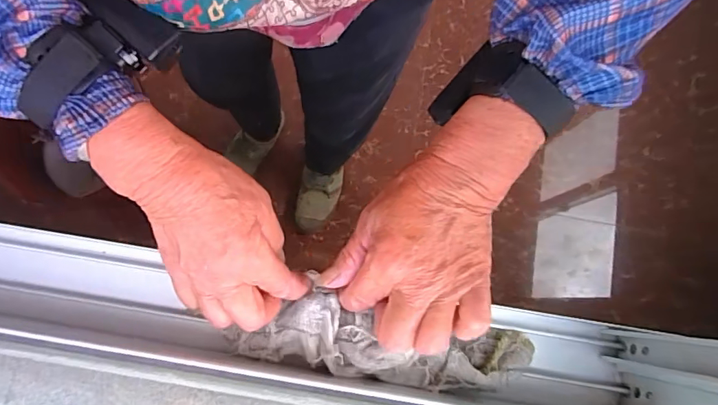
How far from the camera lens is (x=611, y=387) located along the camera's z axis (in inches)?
15.76

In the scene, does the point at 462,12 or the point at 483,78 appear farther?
the point at 462,12

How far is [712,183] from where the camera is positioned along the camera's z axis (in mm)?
1381

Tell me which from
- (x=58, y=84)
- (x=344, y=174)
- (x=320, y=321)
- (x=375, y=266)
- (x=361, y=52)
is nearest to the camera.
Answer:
(x=58, y=84)

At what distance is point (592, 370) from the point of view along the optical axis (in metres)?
0.408

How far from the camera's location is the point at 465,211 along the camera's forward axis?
0.314 meters

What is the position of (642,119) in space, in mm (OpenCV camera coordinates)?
(731, -214, 1314)

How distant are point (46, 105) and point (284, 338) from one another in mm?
219

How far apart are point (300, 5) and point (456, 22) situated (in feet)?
3.430

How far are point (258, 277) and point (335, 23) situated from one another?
0.929 ft

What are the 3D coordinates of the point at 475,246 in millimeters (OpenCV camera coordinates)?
(76, 30, 322)

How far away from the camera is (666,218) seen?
4.229ft

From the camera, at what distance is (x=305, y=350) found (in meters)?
0.350

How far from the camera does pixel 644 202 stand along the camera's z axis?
1269 mm

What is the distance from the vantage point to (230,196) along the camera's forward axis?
0.972ft

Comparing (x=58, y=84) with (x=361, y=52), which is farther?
(x=361, y=52)

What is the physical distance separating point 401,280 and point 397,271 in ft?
0.033

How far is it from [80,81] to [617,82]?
308mm

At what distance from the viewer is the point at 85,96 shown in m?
0.262

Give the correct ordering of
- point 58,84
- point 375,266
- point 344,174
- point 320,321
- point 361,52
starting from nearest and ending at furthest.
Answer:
point 58,84, point 375,266, point 320,321, point 361,52, point 344,174

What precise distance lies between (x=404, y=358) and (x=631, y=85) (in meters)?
0.228

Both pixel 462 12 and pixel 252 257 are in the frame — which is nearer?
pixel 252 257

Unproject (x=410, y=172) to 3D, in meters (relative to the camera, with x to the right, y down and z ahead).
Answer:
(0.033, -0.020, 0.324)
